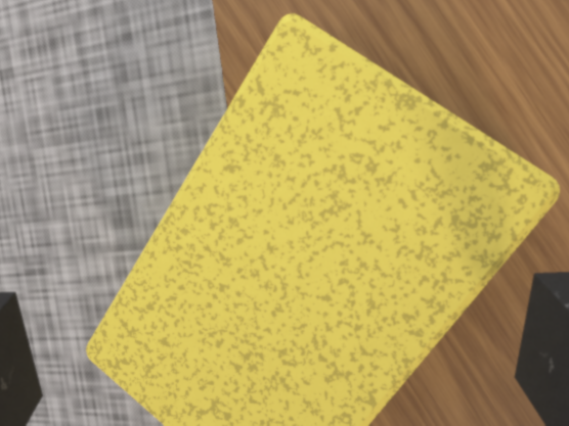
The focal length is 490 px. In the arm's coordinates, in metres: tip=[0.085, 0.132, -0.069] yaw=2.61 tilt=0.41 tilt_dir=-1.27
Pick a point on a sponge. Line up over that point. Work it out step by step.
Sponge: pixel (314, 246)
Spot straight below the gripper: (310, 292)
Offset right in the picture ≈ 0.001 m
Offset up in the picture ≈ 0.010 m
Picture right, in the arm's axes = (cos(yaw), sin(yaw)) = (cos(2.61), sin(2.61)) = (-0.862, 0.507)
Picture up, in the arm's axes = (-sin(yaw), cos(yaw)) = (-0.507, -0.862)
Move = offset right × picture right + offset up × picture up = 0.001 × (-0.862, 0.507) + 0.010 × (-0.507, -0.862) = (-0.006, -0.008) m
Goal = tip + move = (0.085, 0.132) + (-0.006, -0.008) = (0.079, 0.124) m
Distance to move = √((-0.006)² + (-0.008)²) = 0.010 m
Lined up to begin with (within 0.02 m)? 0.010 < 0.02, so yes
